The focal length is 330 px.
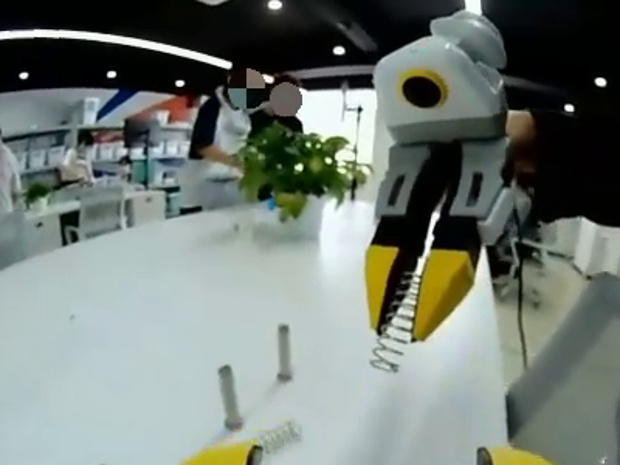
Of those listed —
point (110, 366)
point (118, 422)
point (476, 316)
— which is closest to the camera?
point (118, 422)

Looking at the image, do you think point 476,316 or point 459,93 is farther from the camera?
point 476,316

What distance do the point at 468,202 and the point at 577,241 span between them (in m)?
5.183

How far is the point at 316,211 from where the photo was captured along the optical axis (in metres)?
0.925

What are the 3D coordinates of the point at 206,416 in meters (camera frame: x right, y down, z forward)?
(-0.098, 0.154, 0.248)

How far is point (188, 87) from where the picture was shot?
4951 millimetres

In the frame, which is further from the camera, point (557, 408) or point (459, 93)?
point (557, 408)

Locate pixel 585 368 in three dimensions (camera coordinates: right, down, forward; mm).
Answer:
(238, 110, 194)

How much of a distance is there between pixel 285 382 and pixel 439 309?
0.695 ft

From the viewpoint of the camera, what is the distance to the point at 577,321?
222 millimetres

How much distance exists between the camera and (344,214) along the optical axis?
1.495 meters

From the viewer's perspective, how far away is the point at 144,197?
9.664 feet

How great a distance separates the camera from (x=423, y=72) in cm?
16.3

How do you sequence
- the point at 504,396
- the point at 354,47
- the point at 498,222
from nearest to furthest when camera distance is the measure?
the point at 498,222 < the point at 504,396 < the point at 354,47

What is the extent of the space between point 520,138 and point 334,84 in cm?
535.9

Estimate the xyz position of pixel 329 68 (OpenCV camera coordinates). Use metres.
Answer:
(0.179, -2.555, 4.679)

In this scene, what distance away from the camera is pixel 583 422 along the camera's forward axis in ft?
0.525

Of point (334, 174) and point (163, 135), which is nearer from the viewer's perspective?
point (334, 174)

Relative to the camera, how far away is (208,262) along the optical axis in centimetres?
70.6

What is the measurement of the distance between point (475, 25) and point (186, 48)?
4.876m

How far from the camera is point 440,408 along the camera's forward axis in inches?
10.04

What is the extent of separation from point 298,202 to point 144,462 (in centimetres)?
74.3

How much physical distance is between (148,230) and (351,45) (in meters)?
4.111
